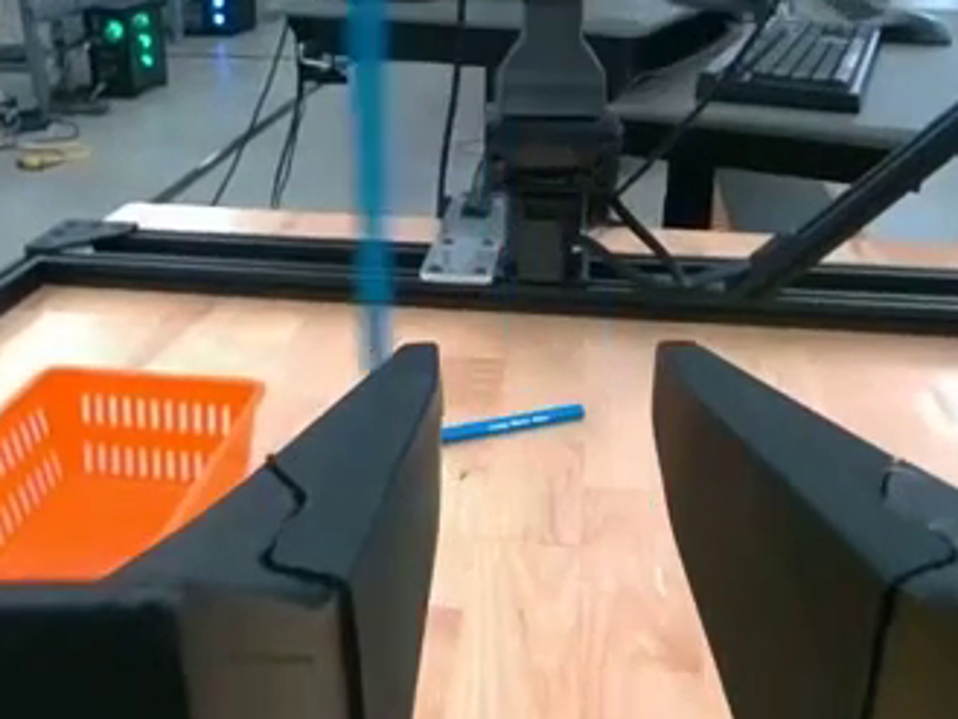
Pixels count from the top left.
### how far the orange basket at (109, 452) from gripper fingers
Around 401 millimeters.

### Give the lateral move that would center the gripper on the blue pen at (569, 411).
Right: 43 millimeters.

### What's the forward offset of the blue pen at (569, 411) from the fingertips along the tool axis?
Around 357 millimeters.

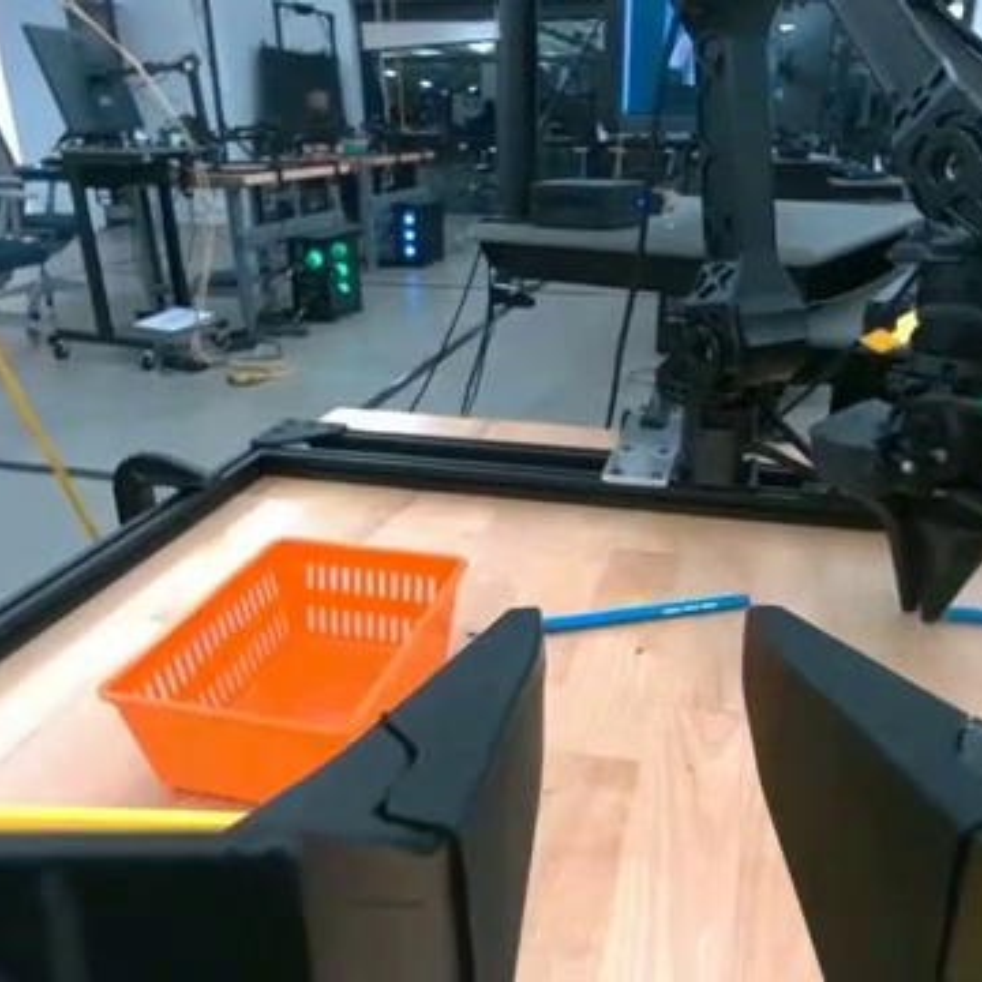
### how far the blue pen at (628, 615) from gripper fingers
Around 412 millimeters.

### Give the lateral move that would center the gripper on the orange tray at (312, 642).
Left: 155 millimeters.

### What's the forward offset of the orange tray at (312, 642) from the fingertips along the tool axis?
Around 335 millimeters.

